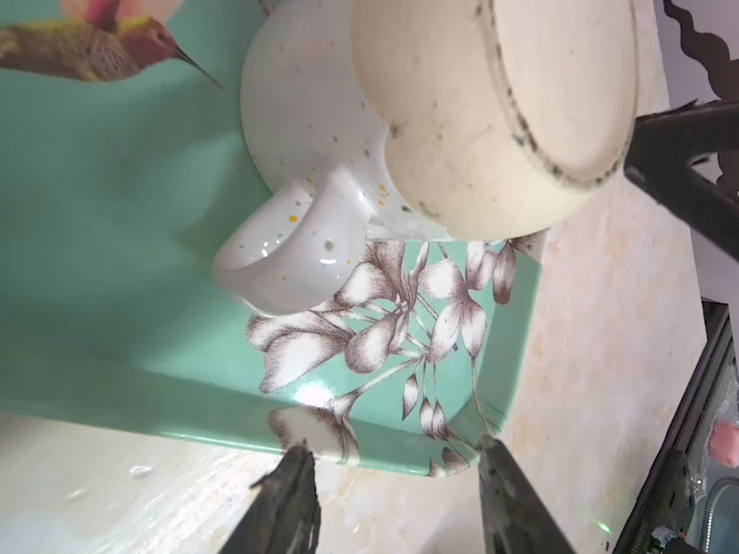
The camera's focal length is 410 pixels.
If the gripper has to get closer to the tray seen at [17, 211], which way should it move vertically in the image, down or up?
up
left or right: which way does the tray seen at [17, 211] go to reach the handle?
right
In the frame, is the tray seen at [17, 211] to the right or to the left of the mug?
left
